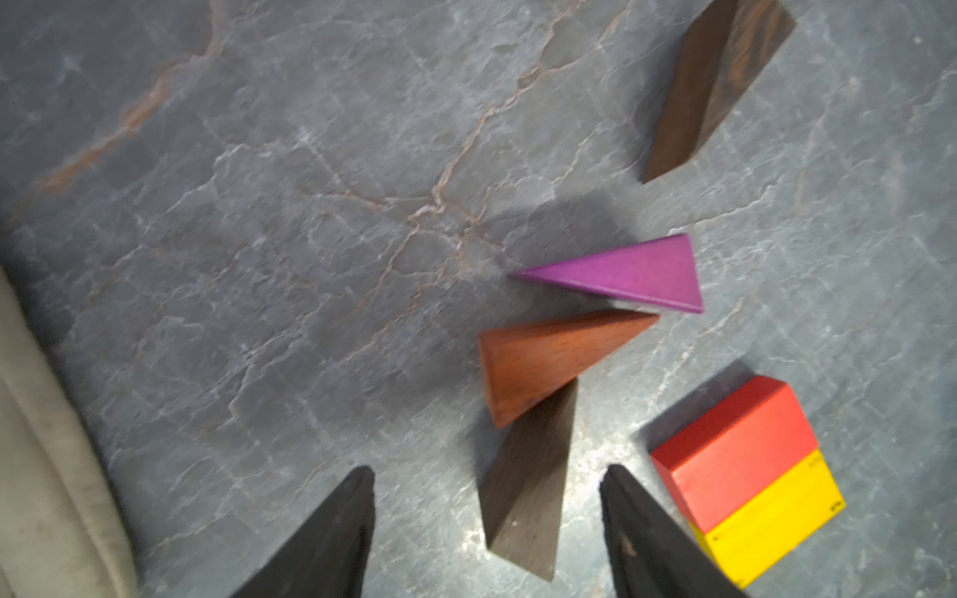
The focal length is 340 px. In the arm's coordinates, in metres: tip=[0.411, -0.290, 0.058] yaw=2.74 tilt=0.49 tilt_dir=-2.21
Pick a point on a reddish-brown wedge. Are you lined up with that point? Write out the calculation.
Reddish-brown wedge: at (543, 358)
Spot straight below the gripper: (470, 429)
Gap right in the picture ≈ 0.020 m
Gap up in the picture ≈ 0.031 m
Picture right, in the arm's axes = (cos(yaw), sin(yaw)) = (cos(2.74), sin(2.74)) = (-0.920, 0.391)
Picture up, in the arm's axes = (-sin(yaw), cos(yaw)) = (-0.391, -0.920)
Move = gap right × picture right + gap up × picture up = 0.020 × (-0.920, 0.391) + 0.031 × (-0.391, -0.920) = (-0.031, -0.021) m
Target = tip + move = (0.411, -0.290) + (-0.031, -0.021) = (0.380, -0.311) m
Length of the move = √((-0.031)² + (-0.021)²) = 0.037 m
Lined up (within 0.02 m)? 0.037 ≥ 0.02, so no
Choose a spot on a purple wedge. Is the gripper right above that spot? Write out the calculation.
Purple wedge: at (632, 274)
Spot straight below the gripper: (470, 429)
Gap right in the picture ≈ 0.050 m
Gap up in the picture ≈ 0.056 m
Picture right, in the arm's axes = (cos(yaw), sin(yaw)) = (cos(2.74), sin(2.74)) = (-0.920, 0.391)
Picture up, in the arm's axes = (-sin(yaw), cos(yaw)) = (-0.391, -0.920)
Move = gap right × picture right + gap up × picture up = 0.050 × (-0.920, 0.391) + 0.056 × (-0.391, -0.920) = (-0.068, -0.032) m
Target = tip + move = (0.411, -0.290) + (-0.068, -0.032) = (0.343, -0.322) m
Length of the move = √((-0.068)² + (-0.032)²) = 0.075 m
Lined up (within 0.02 m)? 0.075 ≥ 0.02, so no
